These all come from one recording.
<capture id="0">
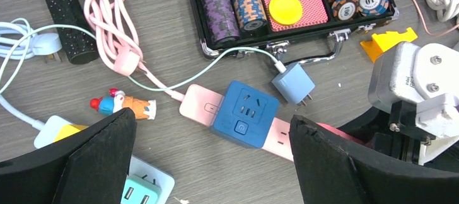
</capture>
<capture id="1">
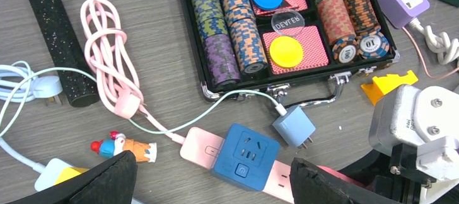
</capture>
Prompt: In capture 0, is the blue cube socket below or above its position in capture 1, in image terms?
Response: above

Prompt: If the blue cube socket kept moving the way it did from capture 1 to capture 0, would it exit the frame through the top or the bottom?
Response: the top

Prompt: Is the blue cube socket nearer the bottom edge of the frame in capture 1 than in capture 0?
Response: yes

